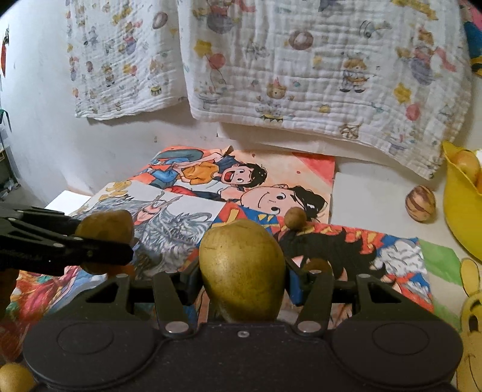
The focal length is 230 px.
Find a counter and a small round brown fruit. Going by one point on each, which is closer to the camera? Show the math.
Counter: pixel (367, 193), depth ≈ 31.4 cm
Small round brown fruit: pixel (296, 217), depth ≈ 25.5 cm
Compare the depths: 25.5 < 31.4
Closer: small round brown fruit
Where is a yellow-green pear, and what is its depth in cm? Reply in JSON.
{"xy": [242, 271], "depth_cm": 10.5}
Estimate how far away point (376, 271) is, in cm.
20.2
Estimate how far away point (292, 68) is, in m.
0.282
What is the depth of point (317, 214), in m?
0.287
